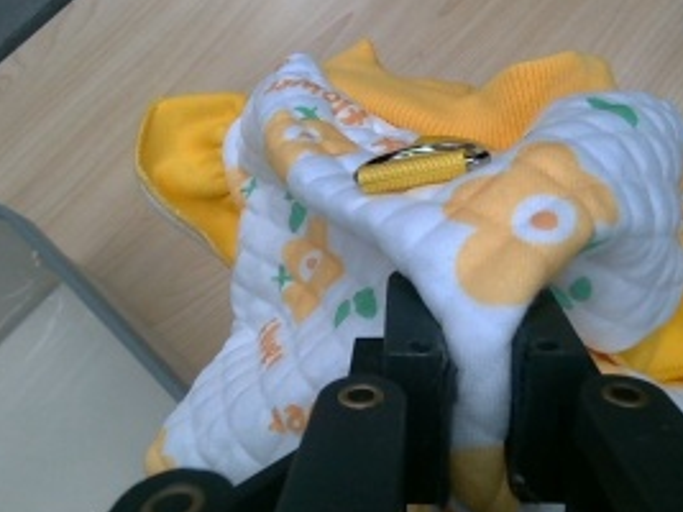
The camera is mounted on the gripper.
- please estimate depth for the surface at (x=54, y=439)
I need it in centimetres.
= 33.0
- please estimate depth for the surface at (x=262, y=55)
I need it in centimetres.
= 40.3
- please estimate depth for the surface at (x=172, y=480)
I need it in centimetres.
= 6.2
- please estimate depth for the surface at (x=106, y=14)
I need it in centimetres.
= 44.4
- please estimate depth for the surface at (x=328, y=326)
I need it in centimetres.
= 13.0
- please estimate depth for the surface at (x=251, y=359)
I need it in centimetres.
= 15.1
